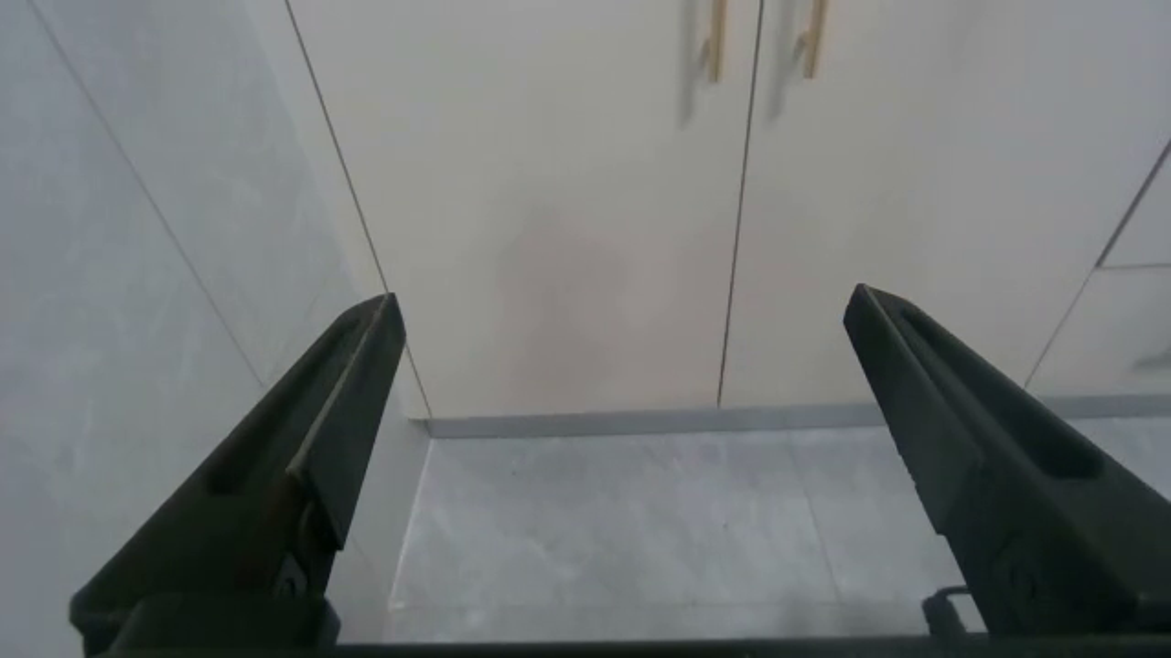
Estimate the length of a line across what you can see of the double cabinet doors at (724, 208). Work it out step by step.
True size ≈ 77.0 cm
Endpoints: (361, 208), (1124, 208)
Size in the image = 1124 - 361 = 763 px
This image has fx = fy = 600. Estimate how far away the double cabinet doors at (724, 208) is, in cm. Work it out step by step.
Depth = focal length · true size / size in the image = 600 · 77.0 / 763 = 60.6 cm
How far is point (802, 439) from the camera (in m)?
0.858
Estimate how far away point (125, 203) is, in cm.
36.9
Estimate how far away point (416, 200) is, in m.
0.590
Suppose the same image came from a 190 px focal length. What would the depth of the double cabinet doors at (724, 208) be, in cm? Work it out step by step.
Depth = focal length · true size / size in the image = 190 · 77.0 / 763 = 19.2 cm
